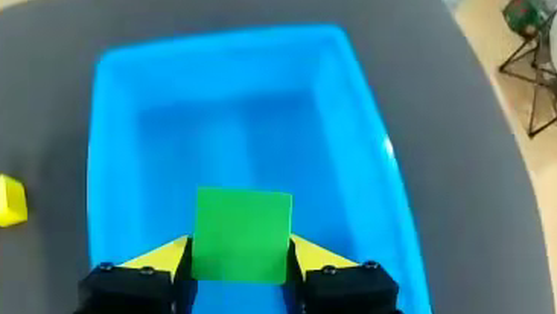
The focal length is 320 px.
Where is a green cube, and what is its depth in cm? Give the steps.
Position in the image: (242, 229)
Edges: (193, 232), (290, 239)
Apparent size = sqrt((290 - 193)**2 + (239 - 232)**2) = 97 px
Real size ~ 3.3 cm
Distance = focal length * real size / apparent size = 320 * 3.3 / 97 = 10.9 cm
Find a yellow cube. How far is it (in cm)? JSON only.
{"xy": [2, 194], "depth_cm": 18.9}
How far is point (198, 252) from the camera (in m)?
0.103
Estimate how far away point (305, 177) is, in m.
0.232
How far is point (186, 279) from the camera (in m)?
0.097
